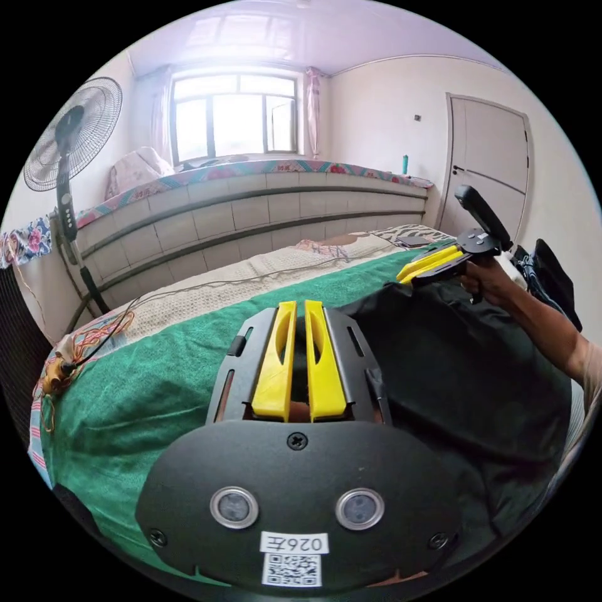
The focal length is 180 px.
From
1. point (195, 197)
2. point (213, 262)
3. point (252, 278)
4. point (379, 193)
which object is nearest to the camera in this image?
point (252, 278)

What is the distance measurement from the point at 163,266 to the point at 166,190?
43.9 centimetres

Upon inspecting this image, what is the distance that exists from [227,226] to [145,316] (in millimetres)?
788

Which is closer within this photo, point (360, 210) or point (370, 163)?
point (360, 210)

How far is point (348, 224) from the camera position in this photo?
144.6 cm

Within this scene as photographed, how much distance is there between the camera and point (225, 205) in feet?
2.819

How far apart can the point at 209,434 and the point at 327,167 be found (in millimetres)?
1419

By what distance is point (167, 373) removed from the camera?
0.698 feet

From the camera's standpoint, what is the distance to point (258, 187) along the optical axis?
0.888 metres

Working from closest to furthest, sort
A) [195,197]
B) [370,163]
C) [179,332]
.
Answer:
1. [179,332]
2. [195,197]
3. [370,163]

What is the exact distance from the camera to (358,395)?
0.218ft

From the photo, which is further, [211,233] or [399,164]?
[399,164]

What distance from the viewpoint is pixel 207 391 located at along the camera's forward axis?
8.09 inches

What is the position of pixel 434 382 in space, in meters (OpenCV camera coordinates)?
(0.182, 0.105, 0.194)

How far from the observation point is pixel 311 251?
55.9cm

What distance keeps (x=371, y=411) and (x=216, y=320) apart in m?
0.308

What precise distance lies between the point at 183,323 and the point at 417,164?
9.944ft

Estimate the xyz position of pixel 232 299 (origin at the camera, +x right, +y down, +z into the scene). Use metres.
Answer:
(-0.163, -0.018, 0.383)

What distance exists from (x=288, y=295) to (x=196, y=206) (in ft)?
2.879

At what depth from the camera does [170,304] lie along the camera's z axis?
0.372 metres

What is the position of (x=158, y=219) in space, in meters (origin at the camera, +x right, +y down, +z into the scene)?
(-0.784, -0.473, 0.685)

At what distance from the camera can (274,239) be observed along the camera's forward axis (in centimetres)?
116.6
